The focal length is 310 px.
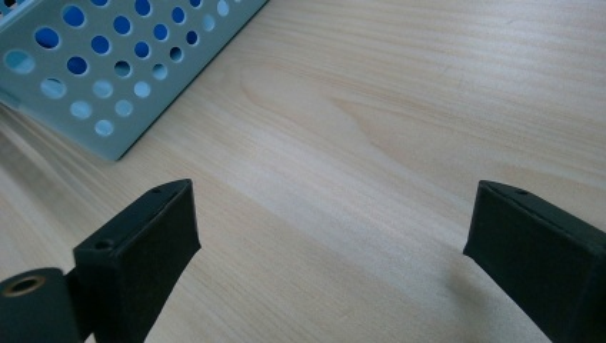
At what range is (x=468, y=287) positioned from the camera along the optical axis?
11.2 centimetres

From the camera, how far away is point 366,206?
0.447ft

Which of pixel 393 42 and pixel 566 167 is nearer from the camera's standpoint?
pixel 566 167

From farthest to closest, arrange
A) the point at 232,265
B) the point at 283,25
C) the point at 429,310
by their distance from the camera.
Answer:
the point at 283,25 > the point at 232,265 > the point at 429,310

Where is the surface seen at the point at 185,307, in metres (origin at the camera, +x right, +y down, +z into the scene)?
(-0.051, 0.059, 0.134)

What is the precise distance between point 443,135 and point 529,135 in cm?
3.4

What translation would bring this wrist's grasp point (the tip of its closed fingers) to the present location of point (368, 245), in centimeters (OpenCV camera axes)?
(1.8, 2.4, 1.6)

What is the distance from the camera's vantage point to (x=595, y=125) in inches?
5.05

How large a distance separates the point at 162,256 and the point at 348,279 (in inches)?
2.96

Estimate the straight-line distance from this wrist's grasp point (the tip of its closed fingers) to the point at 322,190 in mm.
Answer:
33

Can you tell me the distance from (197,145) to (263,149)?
42 mm

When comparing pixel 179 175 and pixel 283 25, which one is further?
pixel 283 25

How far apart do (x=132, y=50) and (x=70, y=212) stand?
0.325 feet

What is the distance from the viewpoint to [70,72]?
0.479ft

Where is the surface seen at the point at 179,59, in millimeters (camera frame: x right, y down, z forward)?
(-76, -69, 191)

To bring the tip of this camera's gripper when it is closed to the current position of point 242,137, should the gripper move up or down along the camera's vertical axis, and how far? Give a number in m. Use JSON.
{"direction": "up", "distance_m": 0.025}

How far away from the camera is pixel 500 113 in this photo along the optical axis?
0.464 ft

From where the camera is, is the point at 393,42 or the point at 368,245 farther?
the point at 393,42

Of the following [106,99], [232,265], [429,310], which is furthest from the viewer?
[106,99]

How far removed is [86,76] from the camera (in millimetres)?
152

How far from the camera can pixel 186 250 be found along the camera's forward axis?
0.087 m

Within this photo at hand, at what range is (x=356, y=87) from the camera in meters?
0.170

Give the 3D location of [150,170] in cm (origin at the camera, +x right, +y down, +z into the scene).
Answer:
(-8.7, 0.0, 17.8)

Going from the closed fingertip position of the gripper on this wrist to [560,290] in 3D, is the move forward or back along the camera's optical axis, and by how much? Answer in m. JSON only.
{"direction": "back", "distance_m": 0.048}

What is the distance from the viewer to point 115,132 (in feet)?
0.578

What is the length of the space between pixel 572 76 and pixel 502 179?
0.209ft

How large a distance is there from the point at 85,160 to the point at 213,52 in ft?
0.356
